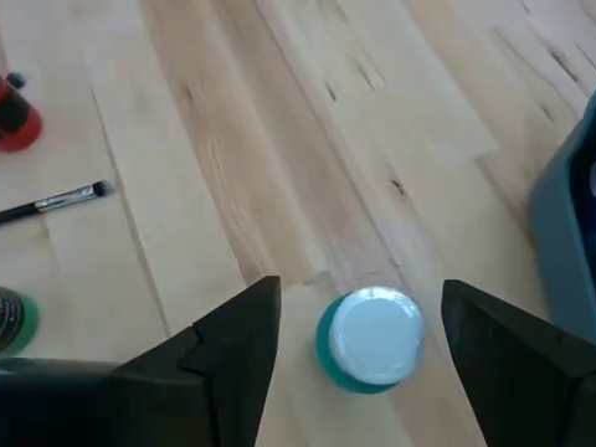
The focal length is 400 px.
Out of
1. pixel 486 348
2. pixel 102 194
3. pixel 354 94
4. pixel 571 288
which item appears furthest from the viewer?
pixel 354 94

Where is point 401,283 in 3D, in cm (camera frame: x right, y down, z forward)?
(5.6, 3.3, 21.5)

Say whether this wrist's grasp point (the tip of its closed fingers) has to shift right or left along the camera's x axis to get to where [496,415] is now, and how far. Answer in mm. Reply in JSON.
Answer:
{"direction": "right", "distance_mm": 21}

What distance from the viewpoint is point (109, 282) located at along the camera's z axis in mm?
216

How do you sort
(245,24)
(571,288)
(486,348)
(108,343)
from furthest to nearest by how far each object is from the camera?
(245,24) > (108,343) > (571,288) > (486,348)

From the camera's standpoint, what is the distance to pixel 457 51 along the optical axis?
272 millimetres

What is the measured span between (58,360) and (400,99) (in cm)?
23.9

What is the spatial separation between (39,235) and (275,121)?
5.73 inches

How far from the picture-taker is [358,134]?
24.8 cm

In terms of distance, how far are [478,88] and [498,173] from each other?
0.207 feet

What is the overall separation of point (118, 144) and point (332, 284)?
15.0cm

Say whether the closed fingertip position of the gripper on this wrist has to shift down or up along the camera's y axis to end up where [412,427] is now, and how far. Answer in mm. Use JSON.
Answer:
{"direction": "down", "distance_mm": 80}

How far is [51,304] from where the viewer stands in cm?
21.2

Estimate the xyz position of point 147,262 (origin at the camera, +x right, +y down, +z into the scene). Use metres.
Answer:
(-0.080, 0.021, 0.219)

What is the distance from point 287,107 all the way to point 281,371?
15.7cm

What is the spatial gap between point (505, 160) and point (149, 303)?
22.3 centimetres

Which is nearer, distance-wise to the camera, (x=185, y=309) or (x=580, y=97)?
(x=185, y=309)

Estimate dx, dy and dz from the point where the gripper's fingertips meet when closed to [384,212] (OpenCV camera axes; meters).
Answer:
(0.032, -0.025, 0.121)

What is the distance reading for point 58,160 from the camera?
24.1cm

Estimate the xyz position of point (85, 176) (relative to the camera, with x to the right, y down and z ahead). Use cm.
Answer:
(-12.1, -2.7, 23.8)

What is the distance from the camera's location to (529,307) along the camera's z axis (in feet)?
0.69

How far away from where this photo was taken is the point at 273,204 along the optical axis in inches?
9.10

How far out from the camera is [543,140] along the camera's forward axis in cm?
24.7

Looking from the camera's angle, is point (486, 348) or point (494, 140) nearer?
point (486, 348)

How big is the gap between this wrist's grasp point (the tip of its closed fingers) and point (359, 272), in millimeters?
110

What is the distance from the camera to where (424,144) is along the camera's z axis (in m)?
0.24

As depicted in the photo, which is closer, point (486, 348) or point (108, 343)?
point (486, 348)
